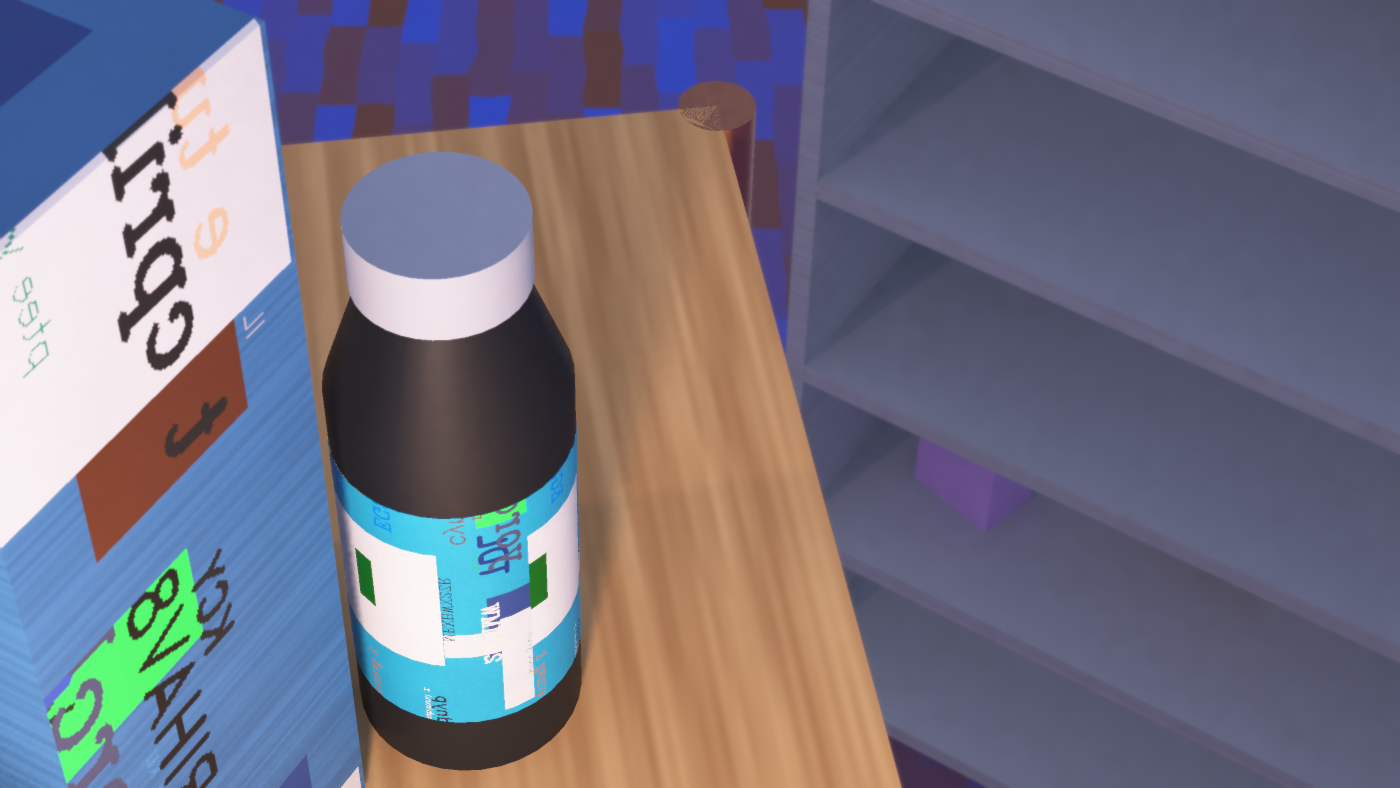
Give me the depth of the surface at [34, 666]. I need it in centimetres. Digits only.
33.6

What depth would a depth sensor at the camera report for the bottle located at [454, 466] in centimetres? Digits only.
39.8

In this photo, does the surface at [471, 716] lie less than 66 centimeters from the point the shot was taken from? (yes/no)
Yes

